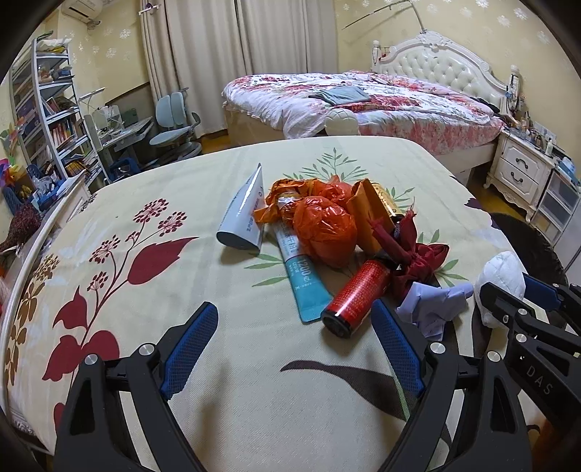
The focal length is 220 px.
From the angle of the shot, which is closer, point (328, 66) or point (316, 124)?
point (316, 124)

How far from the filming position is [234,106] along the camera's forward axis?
3.989 ft

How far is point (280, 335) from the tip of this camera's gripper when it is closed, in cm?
2.4

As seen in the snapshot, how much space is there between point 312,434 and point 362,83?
154.1 centimetres

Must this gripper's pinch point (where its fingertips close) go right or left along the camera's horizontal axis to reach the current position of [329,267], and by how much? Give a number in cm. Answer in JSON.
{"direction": "right", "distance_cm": 2.9}

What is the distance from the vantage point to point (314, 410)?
0.097 meters

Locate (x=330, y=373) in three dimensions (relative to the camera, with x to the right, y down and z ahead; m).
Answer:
(0.023, 0.075, 0.112)

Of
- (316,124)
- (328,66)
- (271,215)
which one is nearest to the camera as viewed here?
(271,215)

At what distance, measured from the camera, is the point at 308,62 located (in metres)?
2.235

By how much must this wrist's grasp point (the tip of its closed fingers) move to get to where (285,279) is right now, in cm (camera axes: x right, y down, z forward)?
(-0.4, -0.9, 3.2)

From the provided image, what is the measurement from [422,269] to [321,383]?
0.098m

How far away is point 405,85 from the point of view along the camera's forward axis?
1281mm

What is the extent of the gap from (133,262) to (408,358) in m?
0.244

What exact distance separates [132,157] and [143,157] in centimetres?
19.2

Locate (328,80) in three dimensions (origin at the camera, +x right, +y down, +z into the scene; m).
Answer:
(0.240, -1.077, 1.161)

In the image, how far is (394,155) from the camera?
304mm

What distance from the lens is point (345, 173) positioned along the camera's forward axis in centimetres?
26.8

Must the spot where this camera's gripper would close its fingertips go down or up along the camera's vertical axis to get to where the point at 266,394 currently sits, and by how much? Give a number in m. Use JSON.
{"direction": "down", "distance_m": 0.051}

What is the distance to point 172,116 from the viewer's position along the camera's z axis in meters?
1.810

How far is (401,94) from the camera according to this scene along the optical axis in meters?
0.826

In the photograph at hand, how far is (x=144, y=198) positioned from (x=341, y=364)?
347mm

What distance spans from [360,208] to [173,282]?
16.0cm

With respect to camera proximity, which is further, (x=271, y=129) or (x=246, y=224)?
(x=271, y=129)

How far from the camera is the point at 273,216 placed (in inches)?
7.29

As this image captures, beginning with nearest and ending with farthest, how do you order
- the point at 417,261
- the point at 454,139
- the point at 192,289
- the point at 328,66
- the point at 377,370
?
the point at 377,370
the point at 417,261
the point at 192,289
the point at 454,139
the point at 328,66

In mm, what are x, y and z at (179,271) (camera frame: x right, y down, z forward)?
(-99, 24, 178)

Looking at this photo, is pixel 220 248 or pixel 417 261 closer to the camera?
pixel 417 261
